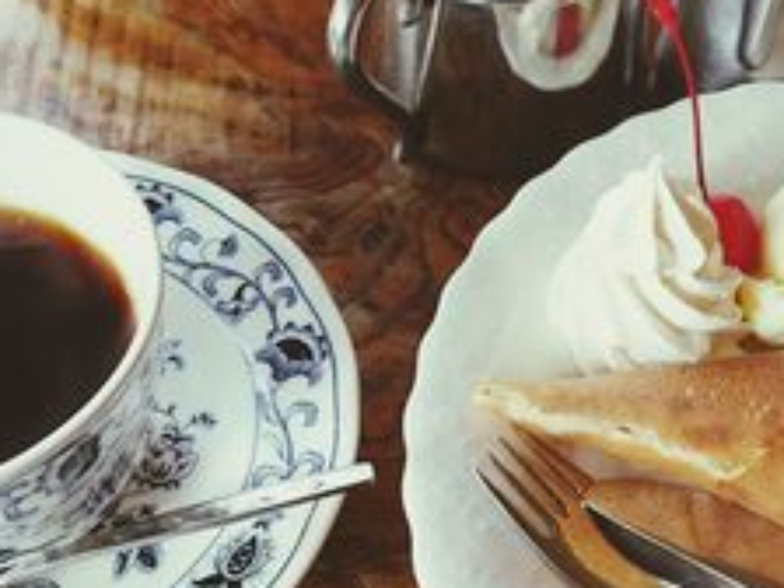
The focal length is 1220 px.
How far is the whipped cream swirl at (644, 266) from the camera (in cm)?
27.3
